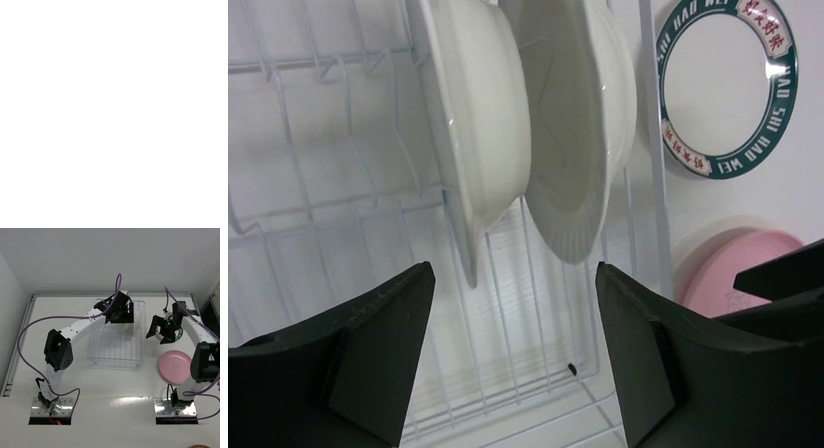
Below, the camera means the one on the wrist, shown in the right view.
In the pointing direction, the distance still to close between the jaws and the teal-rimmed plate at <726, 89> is 24.9 centimeters.
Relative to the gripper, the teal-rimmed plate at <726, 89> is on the right.
